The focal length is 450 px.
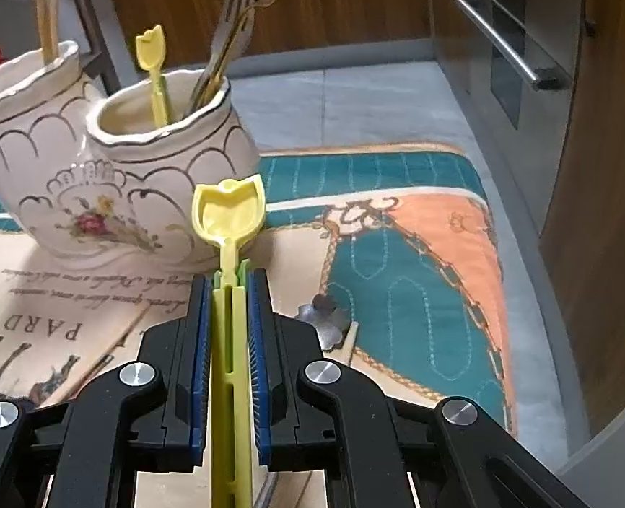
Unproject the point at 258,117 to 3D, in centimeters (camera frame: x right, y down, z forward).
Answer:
(-17.2, -44.9, 140.9)

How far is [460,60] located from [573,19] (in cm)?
73.8

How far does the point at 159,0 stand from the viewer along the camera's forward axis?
138.3cm

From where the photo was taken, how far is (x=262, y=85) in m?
1.56

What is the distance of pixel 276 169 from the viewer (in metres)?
0.32

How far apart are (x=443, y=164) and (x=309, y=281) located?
13.2cm

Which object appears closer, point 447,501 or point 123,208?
point 447,501

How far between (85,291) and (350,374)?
22.5 cm

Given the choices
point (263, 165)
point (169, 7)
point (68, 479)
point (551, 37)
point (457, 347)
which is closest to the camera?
point (68, 479)

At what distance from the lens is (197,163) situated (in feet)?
0.68

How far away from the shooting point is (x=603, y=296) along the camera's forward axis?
507 millimetres

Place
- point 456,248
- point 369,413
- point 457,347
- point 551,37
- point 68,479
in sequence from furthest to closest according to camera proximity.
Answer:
point 551,37 > point 456,248 > point 457,347 > point 369,413 > point 68,479

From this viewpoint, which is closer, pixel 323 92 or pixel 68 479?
pixel 68 479

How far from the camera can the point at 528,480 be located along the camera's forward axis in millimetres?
61

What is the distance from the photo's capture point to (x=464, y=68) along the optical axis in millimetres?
1144

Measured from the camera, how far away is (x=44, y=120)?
0.19m

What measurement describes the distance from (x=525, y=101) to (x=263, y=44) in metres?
1.11

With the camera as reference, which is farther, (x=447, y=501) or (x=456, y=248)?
(x=456, y=248)

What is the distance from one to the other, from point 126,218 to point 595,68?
0.56 metres

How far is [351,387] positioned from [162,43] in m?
0.22

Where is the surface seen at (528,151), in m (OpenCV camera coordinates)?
(0.420, -0.175, 0.764)

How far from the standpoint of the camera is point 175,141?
0.19m

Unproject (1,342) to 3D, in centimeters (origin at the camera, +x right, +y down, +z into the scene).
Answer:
(-18.8, 6.4, 22.5)
